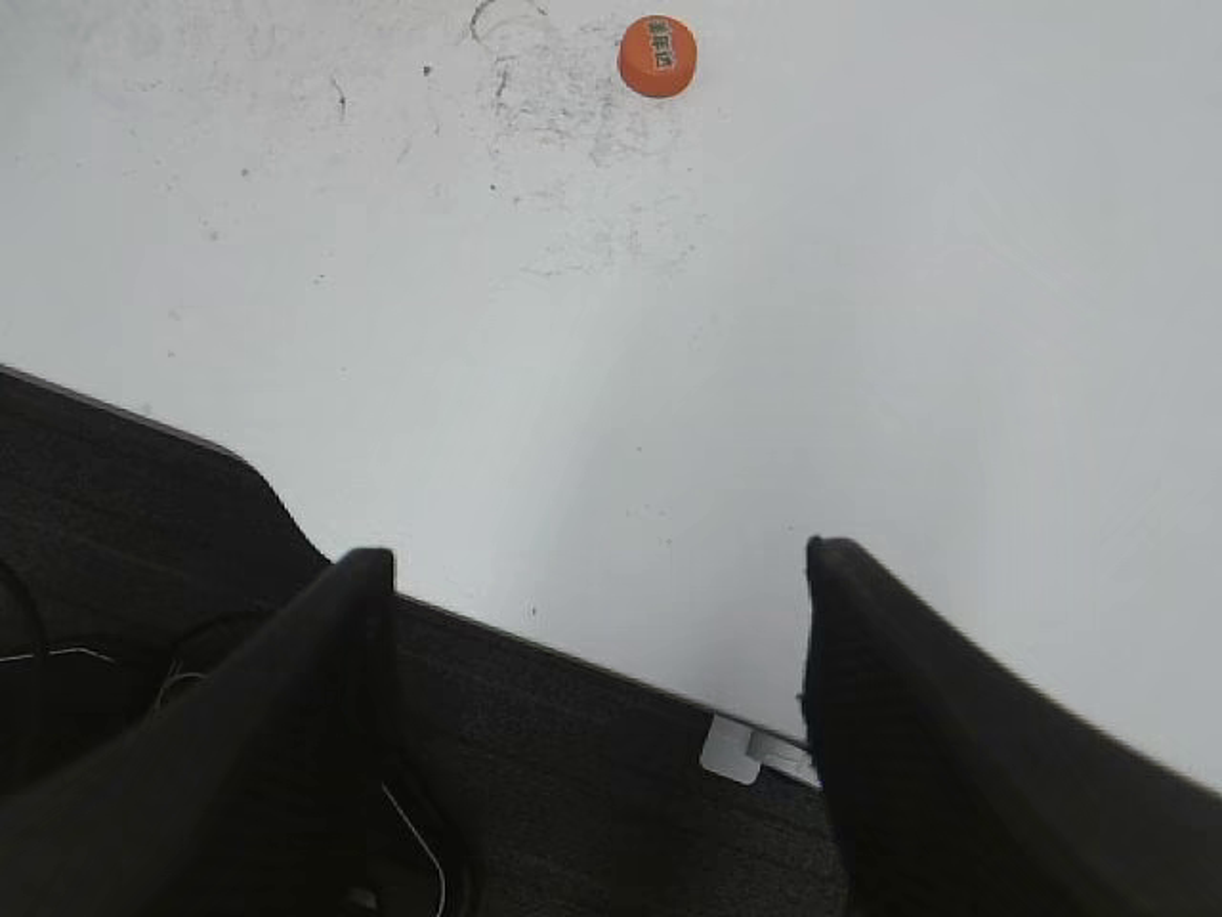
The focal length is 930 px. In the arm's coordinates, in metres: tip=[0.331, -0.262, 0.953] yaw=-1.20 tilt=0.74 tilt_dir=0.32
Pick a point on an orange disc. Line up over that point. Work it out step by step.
Orange disc: pixel (659, 46)
Going straight down, the gripper lands at: (549, 715)
Error right in the picture: about 0.034 m
Error up in the picture: about 0.230 m
Picture right, in the arm's axes = (cos(yaw), sin(yaw)) = (cos(-1.20), sin(-1.20)) = (0.362, -0.932)
Picture up, in the arm's axes = (-sin(yaw), cos(yaw)) = (0.932, 0.362)
Move = error right * picture right + error up * picture up = 0.034 * (0.362, -0.932) + 0.230 * (0.932, 0.362) = (0.227, 0.052) m
New position = tip + move = (0.331, -0.262) + (0.227, 0.052) = (0.558, -0.210) m
Length of the move = sqrt(0.227^2 + 0.052^2) = 0.233 m
Lined up already (within 0.02 m)? 0.233 >= 0.02, so no
